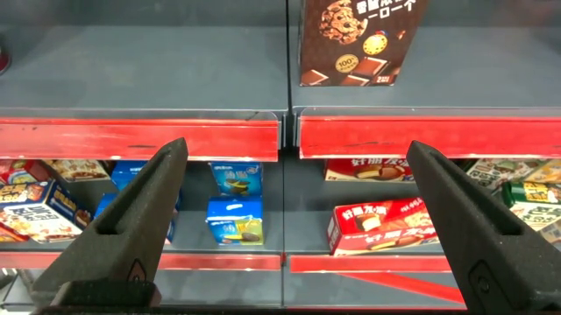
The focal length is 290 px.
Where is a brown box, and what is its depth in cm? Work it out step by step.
Pixel: (357, 31)
Edge pixels: (301, 43), (410, 43)
Apparent span = 410 − 301 = 109 px
Actual span ≈ 8.9 cm
Depth = focal length × actual span / apparent span = 290 × 8.9 / 109 = 23.7 cm
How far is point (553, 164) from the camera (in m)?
0.557
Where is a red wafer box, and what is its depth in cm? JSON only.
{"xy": [372, 227], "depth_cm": 50.9}
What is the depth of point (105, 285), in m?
0.061
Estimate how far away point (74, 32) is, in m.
0.336
